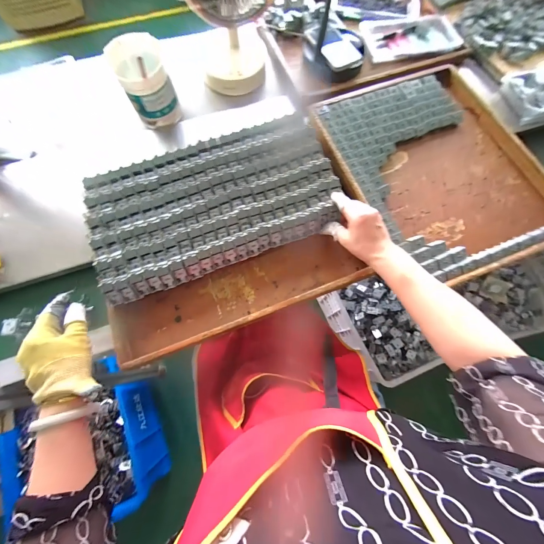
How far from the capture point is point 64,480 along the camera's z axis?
0.30 metres

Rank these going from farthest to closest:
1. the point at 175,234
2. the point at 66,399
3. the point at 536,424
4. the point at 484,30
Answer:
the point at 484,30 > the point at 175,234 > the point at 66,399 > the point at 536,424

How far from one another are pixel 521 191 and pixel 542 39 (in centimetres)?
54.7

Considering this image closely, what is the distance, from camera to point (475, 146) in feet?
1.94

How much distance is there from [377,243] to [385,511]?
0.33 m

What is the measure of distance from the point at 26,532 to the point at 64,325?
22.7 cm

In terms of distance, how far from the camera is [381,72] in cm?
68.6

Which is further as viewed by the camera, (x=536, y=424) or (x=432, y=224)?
(x=432, y=224)

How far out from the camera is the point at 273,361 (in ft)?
1.93

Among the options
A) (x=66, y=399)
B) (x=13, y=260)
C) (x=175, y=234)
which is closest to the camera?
(x=66, y=399)

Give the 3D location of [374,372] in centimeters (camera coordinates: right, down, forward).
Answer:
(35.8, 34.9, 87.0)

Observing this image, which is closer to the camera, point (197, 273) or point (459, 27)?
point (197, 273)

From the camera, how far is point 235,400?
46.7cm

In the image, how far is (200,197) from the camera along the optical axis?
1.618 feet

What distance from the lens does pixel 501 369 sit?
11.10 inches

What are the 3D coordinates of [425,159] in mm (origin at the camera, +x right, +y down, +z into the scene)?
(355, -261, 578)

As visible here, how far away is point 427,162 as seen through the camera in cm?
57.4

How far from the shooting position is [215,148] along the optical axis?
1.775ft

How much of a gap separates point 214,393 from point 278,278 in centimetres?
28.4

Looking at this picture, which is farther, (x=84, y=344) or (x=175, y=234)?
(x=175, y=234)

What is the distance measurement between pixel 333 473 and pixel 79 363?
336mm

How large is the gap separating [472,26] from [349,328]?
972mm

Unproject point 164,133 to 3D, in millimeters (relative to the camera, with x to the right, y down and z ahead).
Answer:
(-284, -364, 659)
